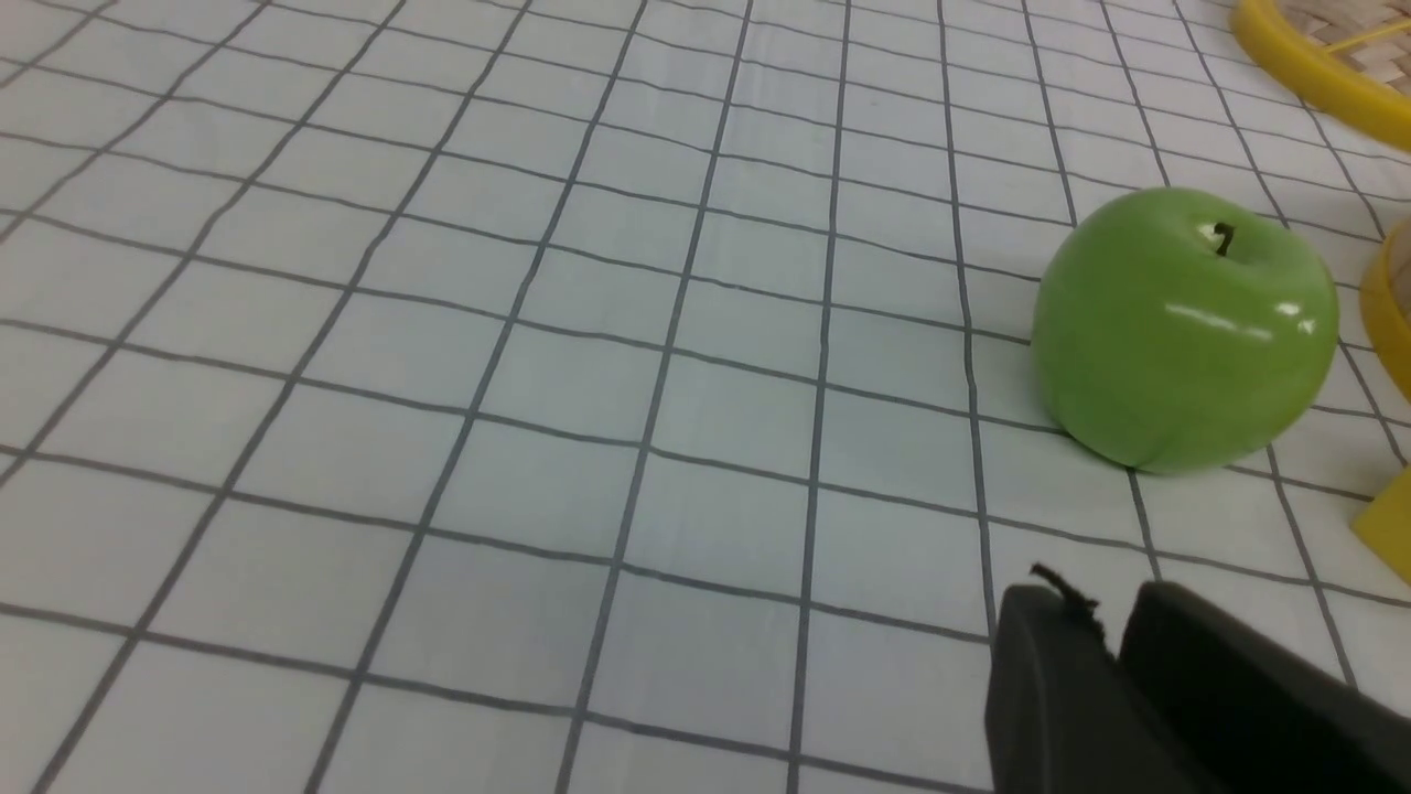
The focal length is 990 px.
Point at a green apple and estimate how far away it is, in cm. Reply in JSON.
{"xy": [1187, 299], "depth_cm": 25.7}
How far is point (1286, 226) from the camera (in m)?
0.420
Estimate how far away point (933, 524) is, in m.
0.269
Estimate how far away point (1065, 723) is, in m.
0.088
